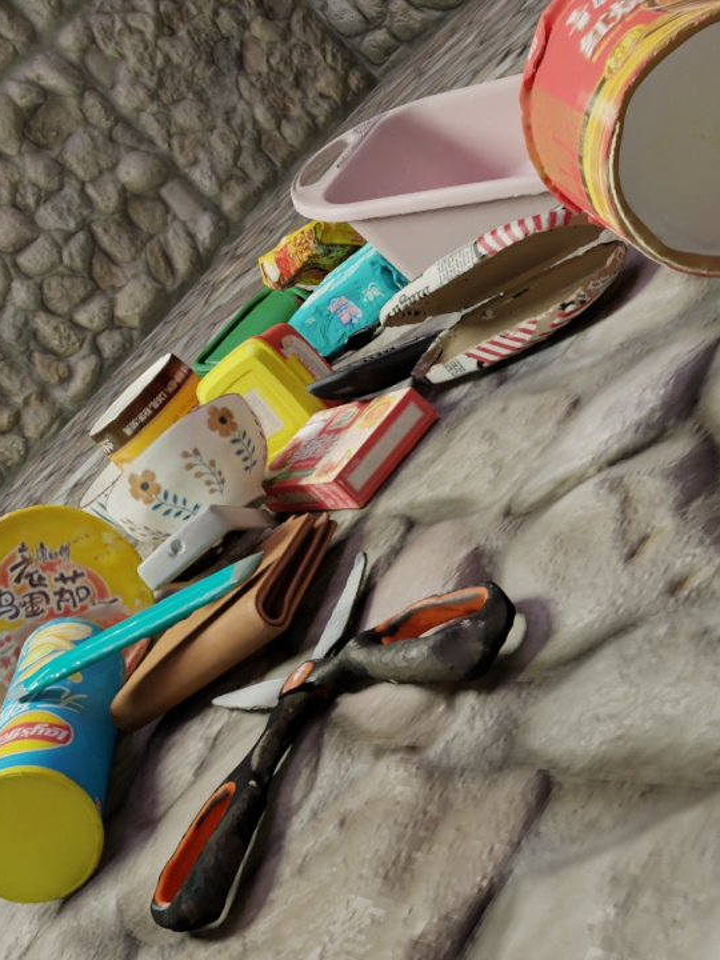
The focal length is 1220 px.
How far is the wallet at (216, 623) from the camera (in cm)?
66.8
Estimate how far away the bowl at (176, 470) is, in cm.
77.4
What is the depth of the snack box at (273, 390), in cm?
88.9
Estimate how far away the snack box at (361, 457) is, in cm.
76.4
